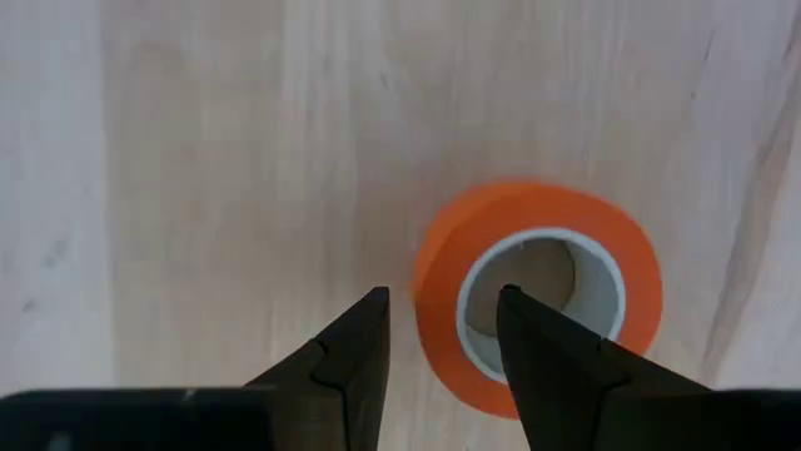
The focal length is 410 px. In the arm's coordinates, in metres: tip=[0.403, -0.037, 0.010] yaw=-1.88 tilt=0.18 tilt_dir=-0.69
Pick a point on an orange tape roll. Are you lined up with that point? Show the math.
Orange tape roll: pixel (510, 213)
Where the gripper would land: (441, 300)
Offset right in the image ≈ 0.013 m
Offset up in the image ≈ 0.025 m
Image right, in the arm's axes = (cos(yaw), sin(yaw)) = (cos(-1.88), sin(-1.88)) = (-0.304, -0.953)
Image up, in the arm's axes = (-sin(yaw), cos(yaw)) = (0.953, -0.304)
Move = offset right × image right + offset up × image up = 0.013 × (-0.304, -0.953) + 0.025 × (0.953, -0.304) = (0.020, -0.020) m
Target = tip + move = (0.403, -0.037) + (0.020, -0.020) = (0.423, -0.057) m
Length of the move = √(0.020² + (-0.020)²) = 0.028 m
Lined up (within 0.02 m)? 0.028 ≥ 0.02, so no
